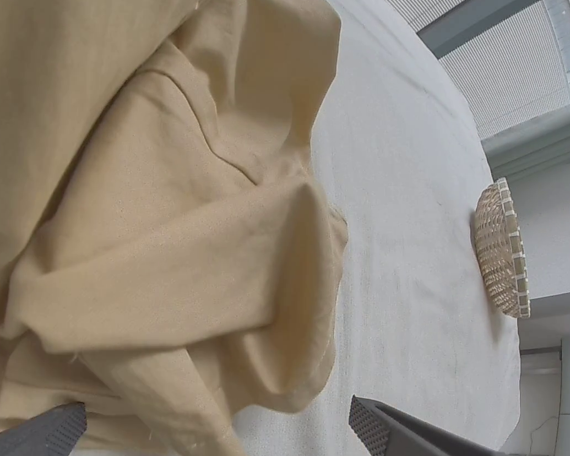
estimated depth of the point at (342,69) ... 33.6 cm
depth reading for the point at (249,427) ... 13.2 cm
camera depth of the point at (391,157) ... 34.6 cm
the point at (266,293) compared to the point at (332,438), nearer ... the point at (266,293)
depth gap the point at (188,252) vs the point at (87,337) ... 2.1 cm
